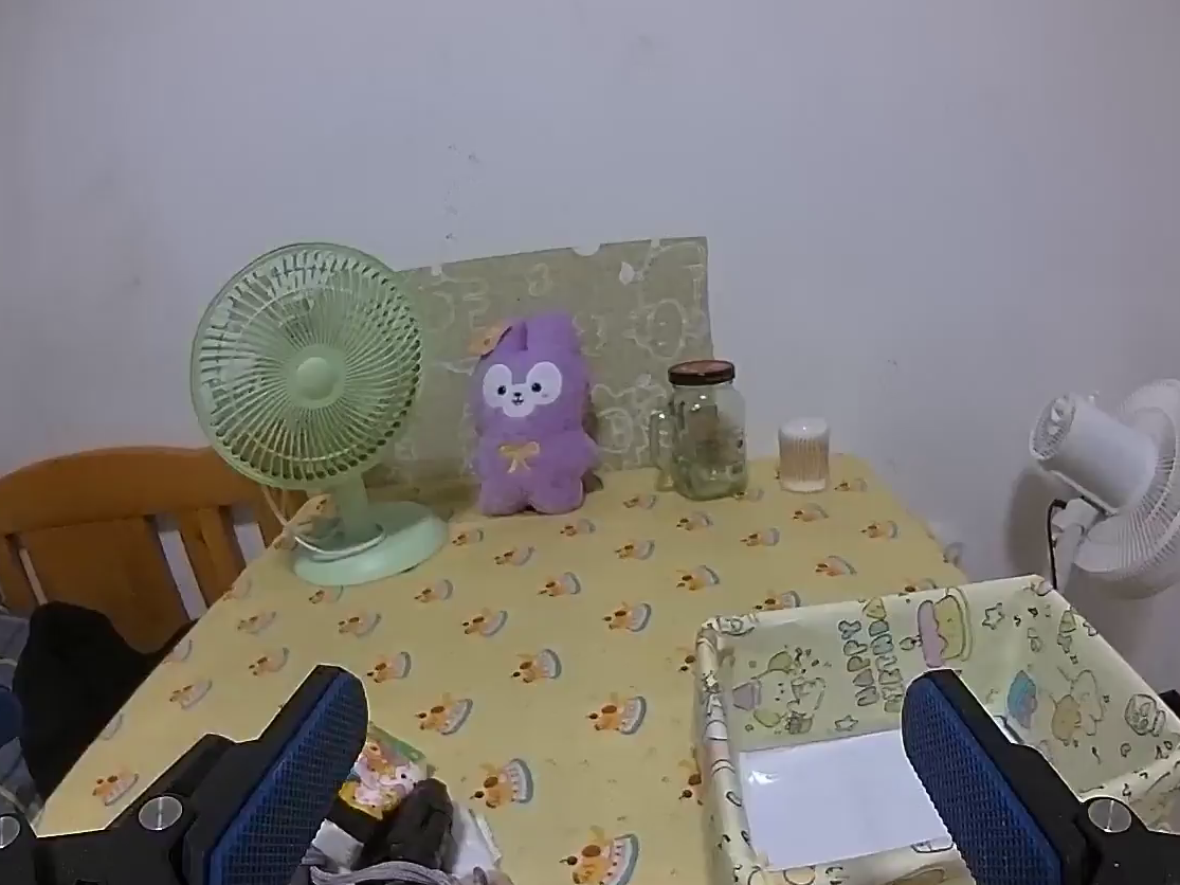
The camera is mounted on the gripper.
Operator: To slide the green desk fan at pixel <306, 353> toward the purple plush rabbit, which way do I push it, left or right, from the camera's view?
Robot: right
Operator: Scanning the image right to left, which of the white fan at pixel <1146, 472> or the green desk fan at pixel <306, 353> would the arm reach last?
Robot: the green desk fan
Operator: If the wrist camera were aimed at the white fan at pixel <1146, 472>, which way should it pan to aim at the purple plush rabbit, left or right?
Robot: left
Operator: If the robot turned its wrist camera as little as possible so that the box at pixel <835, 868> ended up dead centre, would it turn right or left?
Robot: right
